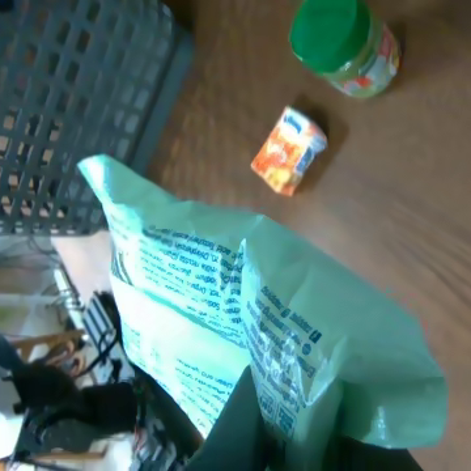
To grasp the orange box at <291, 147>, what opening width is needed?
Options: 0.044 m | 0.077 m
0.077 m
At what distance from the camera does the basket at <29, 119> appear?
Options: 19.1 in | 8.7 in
19.1 in
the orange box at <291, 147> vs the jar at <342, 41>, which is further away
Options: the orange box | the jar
the orange box
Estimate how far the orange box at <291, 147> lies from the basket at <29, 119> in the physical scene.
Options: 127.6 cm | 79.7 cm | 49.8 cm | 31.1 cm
31.1 cm
